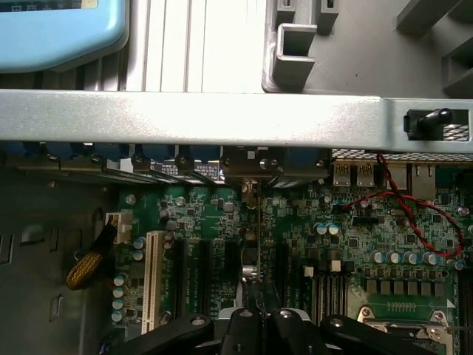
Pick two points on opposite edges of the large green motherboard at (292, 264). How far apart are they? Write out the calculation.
Actual span ≈ 23.6 cm
Edges: (161, 260), (456, 271)
Span in the image = √((456 - 161)² + (271 - 260)²) = 295 px
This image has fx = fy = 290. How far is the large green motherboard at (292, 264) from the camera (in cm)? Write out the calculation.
Depth = focal length × actual span / span in the image = 290 × 23.6 / 295 = 23.2 cm
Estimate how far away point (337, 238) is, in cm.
23.3
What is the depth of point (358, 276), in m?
0.230
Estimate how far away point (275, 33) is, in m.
0.255
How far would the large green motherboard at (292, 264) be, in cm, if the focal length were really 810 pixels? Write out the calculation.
Depth = focal length × actual span / span in the image = 810 × 23.6 / 295 = 64.8 cm
